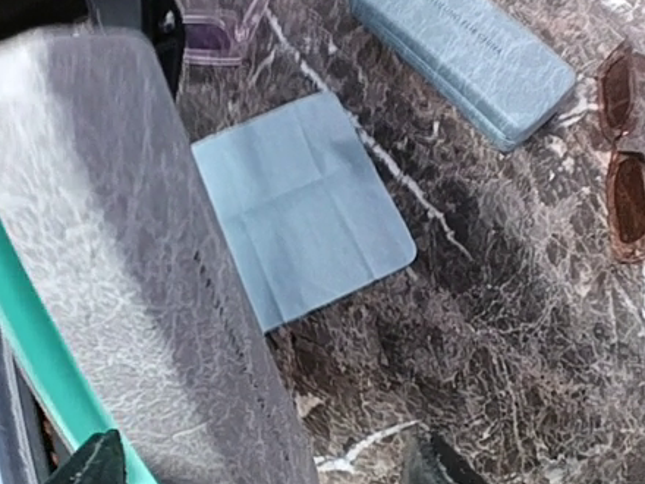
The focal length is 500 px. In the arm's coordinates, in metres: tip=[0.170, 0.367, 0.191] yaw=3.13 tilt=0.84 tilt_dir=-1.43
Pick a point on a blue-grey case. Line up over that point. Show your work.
Blue-grey case: at (488, 65)
Spot straight below the gripper: (263, 460)
Error right in the picture ≈ 0.116 m
Error up in the picture ≈ 0.194 m
Picture right, in the arm's axes = (cos(yaw), sin(yaw)) = (cos(3.13), sin(3.13)) = (-1.000, 0.012)
Picture up, in the arm's axes = (-sin(yaw), cos(yaw)) = (-0.012, -1.000)
Move = error right × picture right + error up × picture up = 0.116 × (-1.000, 0.012) + 0.194 × (-0.012, -1.000) = (-0.118, -0.193) m
Target = tip + move = (0.170, 0.367) + (-0.118, -0.193) = (0.052, 0.174) m
Distance to move = √((-0.118)² + (-0.193)²) = 0.226 m
Already lined up (within 0.02 m)? 0.226 ≥ 0.02, so no
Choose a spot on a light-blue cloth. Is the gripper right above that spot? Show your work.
Light-blue cloth: at (310, 217)
Spot straight below the gripper: (263, 460)
Error right in the picture ≈ -0.002 m
Error up in the picture ≈ 0.118 m
Picture right, in the arm's axes = (cos(yaw), sin(yaw)) = (cos(3.13), sin(3.13)) = (-1.000, 0.012)
Picture up, in the arm's axes = (-sin(yaw), cos(yaw)) = (-0.012, -1.000)
Move = error right × picture right + error up × picture up = -0.002 × (-1.000, 0.012) + 0.118 × (-0.012, -1.000) = (0.001, -0.118) m
Target = tip + move = (0.170, 0.367) + (0.001, -0.118) = (0.171, 0.249) m
Distance to move = √(0.001² + (-0.118)²) = 0.118 m
Lined up (within 0.02 m)? 0.118 ≥ 0.02, so no
